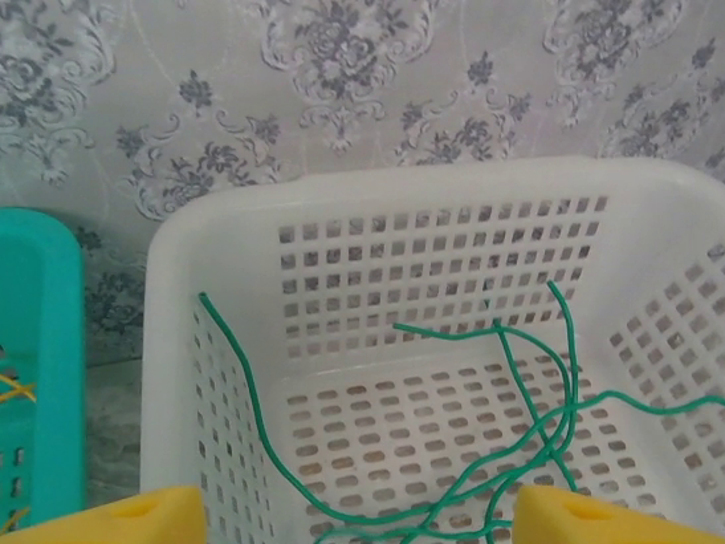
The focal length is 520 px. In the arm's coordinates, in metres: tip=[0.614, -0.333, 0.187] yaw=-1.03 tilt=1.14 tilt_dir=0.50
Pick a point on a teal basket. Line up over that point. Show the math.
Teal basket: pixel (1, 271)
Going straight down, the gripper lands: below the image
Gap right in the image: about -0.134 m
Gap up in the image: about 0.109 m
Image right, in the arm's axes = (cos(yaw), sin(yaw)) = (cos(-1.03), sin(-1.03)) = (0.515, -0.857)
Image up, in the arm's axes = (-sin(yaw), cos(yaw)) = (0.857, 0.515)
Move = gap right * image right + gap up * image up = -0.134 * (0.515, -0.857) + 0.109 * (0.857, 0.515) = (0.024, 0.171) m
Target = tip + move = (0.614, -0.333) + (0.024, 0.171) = (0.638, -0.162) m
Length of the move = sqrt(0.024^2 + 0.171^2) = 0.173 m
Lined up before the move (within 0.02 m)? 0.173 >= 0.02, so no
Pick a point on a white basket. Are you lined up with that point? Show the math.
White basket: pixel (310, 264)
Going straight down, the gripper lands: below the image
Gap right in the image: about -0.014 m
Gap up in the image: about 0.140 m
Image right, in the arm's axes = (cos(yaw), sin(yaw)) = (cos(-1.03), sin(-1.03)) = (0.515, -0.857)
Image up, in the arm's axes = (-sin(yaw), cos(yaw)) = (0.857, 0.515)
Move = gap right * image right + gap up * image up = -0.014 * (0.515, -0.857) + 0.140 * (0.857, 0.515) = (0.113, 0.084) m
Target = tip + move = (0.614, -0.333) + (0.113, 0.084) = (0.727, -0.249) m
Length of the move = sqrt(0.113^2 + 0.084^2) = 0.141 m
Lined up (within 0.02 m)? 0.141 >= 0.02, so no
